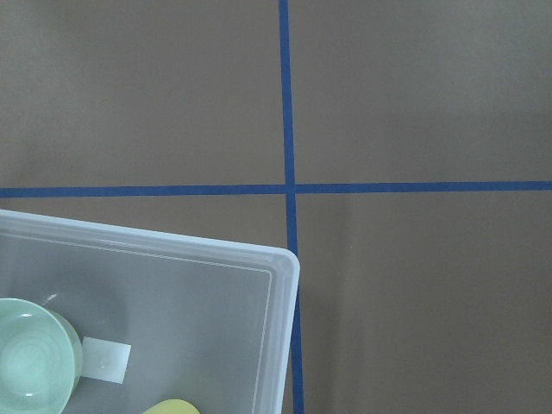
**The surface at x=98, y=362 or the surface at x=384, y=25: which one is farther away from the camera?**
the surface at x=384, y=25

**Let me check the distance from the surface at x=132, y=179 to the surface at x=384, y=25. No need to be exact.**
0.32 meters

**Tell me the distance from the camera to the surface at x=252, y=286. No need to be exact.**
0.39 meters

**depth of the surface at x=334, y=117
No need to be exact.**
0.42 meters

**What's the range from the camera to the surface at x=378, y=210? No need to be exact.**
0.41 meters

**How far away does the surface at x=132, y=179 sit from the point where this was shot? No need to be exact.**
0.40 meters

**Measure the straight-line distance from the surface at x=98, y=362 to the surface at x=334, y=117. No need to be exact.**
0.33 meters

